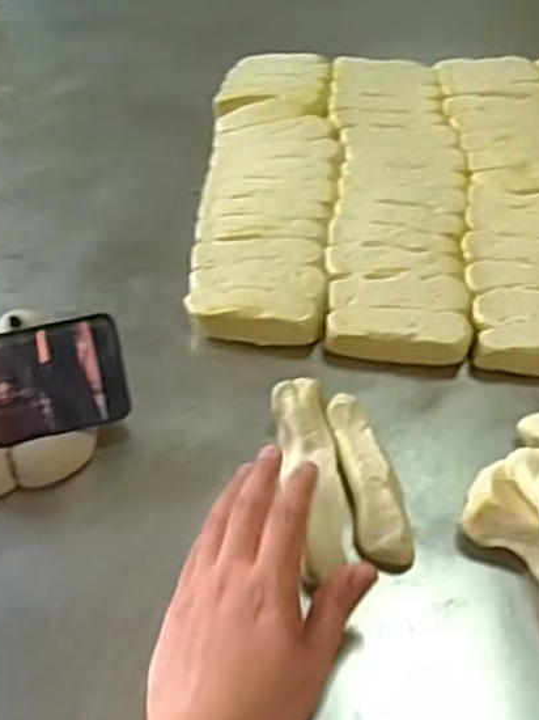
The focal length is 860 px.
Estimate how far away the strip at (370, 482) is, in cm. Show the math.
Edge pixels: (352, 395), (393, 572)
Actual size ≈ 12.2 cm
Apparent size = √((393 - 352)² + (572 - 395)²) = 182 px
Depth = focal length × actual size / apparent size = 860 × 12.2 / 182 = 57.6 cm
